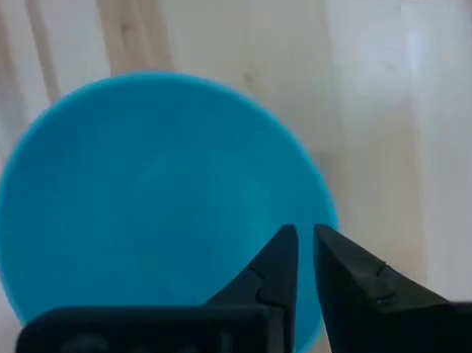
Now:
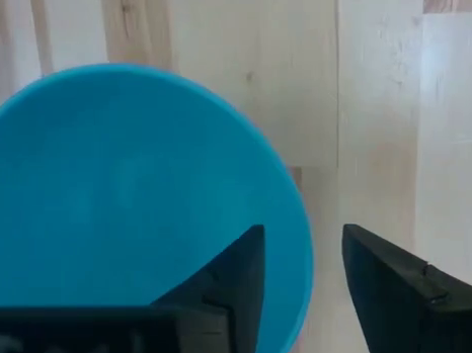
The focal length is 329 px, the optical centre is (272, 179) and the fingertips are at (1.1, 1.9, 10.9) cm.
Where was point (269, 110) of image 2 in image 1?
[274, 108]
